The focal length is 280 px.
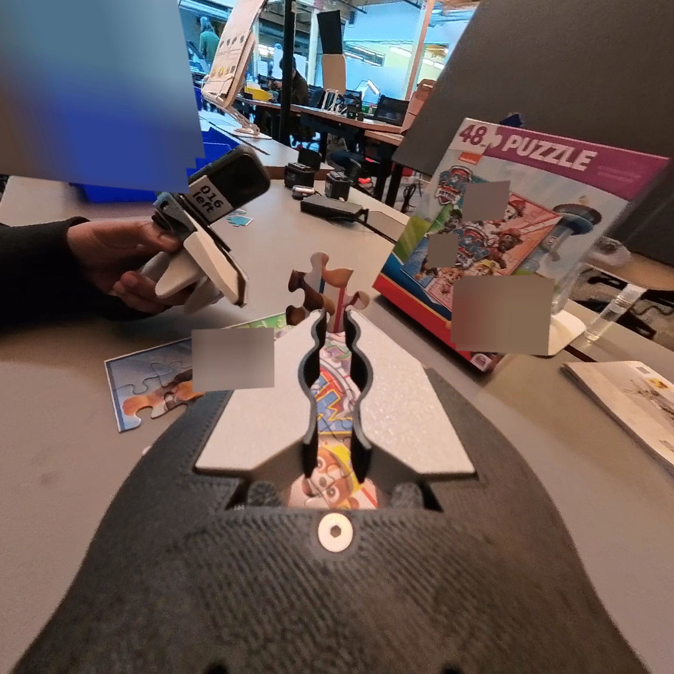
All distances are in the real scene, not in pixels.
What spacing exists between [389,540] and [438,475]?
20 millimetres

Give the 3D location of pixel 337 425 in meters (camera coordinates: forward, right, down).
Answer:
(0.235, 0.001, 0.074)

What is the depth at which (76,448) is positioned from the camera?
191 millimetres

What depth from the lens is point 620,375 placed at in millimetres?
341

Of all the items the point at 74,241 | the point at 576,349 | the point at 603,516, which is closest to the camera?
the point at 603,516

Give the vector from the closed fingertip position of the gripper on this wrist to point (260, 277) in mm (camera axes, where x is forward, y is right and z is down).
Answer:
(241, -107, -68)

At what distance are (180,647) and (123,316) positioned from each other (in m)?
0.31

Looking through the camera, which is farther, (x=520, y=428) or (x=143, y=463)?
(x=520, y=428)

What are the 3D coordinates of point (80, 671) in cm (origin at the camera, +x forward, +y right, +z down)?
(3.6, -3.3, 4.3)

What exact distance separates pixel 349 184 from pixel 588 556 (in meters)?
0.76

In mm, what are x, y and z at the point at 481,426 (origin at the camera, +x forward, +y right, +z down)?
(74, 38, 24)

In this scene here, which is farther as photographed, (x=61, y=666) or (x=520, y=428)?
(x=520, y=428)

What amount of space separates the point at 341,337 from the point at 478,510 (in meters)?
0.27

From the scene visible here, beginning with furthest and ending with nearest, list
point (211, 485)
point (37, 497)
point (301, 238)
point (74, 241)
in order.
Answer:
point (301, 238) → point (74, 241) → point (37, 497) → point (211, 485)

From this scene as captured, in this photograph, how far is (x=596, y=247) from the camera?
0.824 feet

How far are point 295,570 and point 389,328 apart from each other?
31.8cm

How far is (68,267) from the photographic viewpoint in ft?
0.83

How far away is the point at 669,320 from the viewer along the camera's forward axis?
216.4 centimetres

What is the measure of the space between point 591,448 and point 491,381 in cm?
9.7

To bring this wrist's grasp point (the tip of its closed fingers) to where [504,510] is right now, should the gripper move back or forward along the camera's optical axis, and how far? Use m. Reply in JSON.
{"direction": "back", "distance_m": 0.096}

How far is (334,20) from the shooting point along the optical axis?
2085mm

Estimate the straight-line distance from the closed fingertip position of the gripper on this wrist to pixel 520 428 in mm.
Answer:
227

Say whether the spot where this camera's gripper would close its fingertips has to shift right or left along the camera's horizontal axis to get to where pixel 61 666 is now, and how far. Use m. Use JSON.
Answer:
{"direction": "left", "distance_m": 0.037}

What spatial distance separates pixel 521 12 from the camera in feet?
1.11

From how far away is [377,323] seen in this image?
355 mm

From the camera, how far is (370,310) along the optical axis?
0.38m

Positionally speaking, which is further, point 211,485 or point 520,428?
point 520,428
